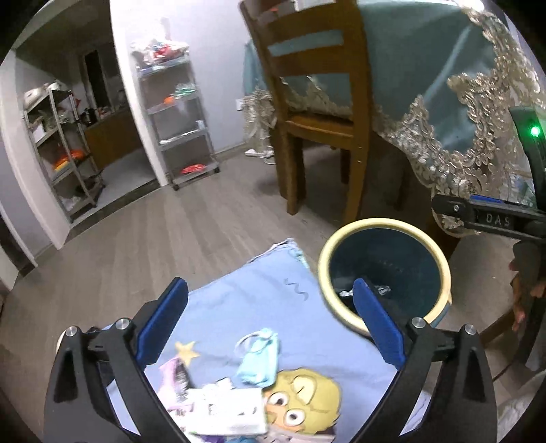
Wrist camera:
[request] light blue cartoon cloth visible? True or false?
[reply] true
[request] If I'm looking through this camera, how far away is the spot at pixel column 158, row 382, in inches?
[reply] 9.4
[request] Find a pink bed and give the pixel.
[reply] no pink bed visible
